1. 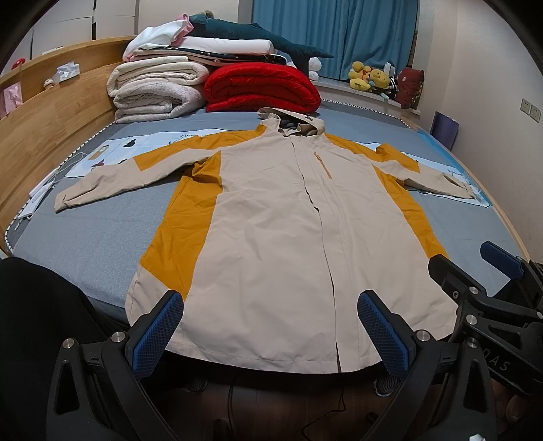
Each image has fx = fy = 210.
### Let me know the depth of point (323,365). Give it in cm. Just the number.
22.0

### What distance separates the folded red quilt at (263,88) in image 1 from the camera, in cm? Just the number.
79.9

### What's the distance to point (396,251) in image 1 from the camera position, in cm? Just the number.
34.8

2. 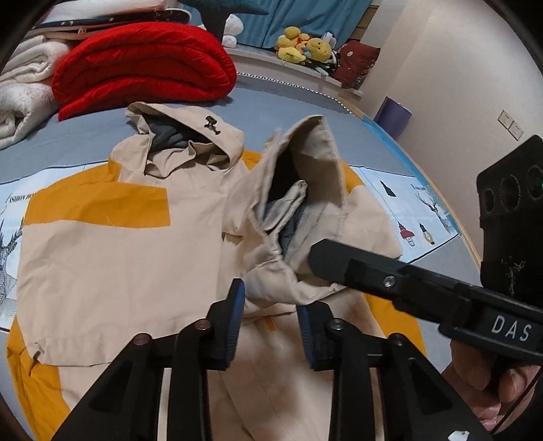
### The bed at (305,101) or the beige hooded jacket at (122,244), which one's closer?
beige hooded jacket

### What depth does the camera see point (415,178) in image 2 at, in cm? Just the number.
73.6

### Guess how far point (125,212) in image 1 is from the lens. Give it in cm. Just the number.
38.7

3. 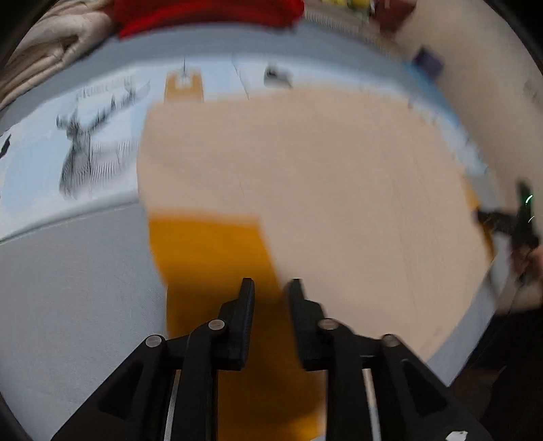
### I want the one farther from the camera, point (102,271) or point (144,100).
point (144,100)

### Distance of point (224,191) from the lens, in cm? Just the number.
14.6

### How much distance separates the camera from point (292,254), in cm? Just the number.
14.1

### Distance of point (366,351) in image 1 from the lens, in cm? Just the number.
22.7

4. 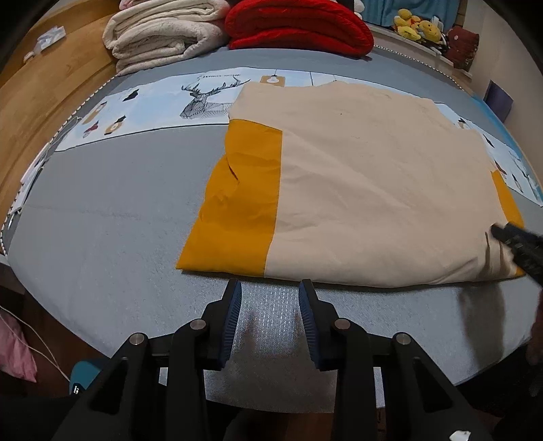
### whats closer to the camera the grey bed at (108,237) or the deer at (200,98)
grey bed

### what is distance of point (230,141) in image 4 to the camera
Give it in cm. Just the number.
22.6

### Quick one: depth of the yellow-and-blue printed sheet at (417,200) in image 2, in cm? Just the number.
61.3

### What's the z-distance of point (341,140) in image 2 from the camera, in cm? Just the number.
65.8

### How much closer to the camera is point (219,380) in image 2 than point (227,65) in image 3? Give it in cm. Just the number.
10.1

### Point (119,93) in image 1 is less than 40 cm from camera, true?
no

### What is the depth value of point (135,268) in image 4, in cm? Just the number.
20.0

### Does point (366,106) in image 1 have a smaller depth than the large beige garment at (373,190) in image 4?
no

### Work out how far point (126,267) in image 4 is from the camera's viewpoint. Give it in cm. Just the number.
20.0

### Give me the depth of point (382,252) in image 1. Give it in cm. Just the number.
34.5

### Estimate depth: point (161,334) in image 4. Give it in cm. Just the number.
16.7

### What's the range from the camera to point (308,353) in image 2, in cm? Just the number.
7.3

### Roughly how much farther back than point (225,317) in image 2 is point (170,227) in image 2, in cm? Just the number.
15.9

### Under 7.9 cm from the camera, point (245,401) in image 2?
no

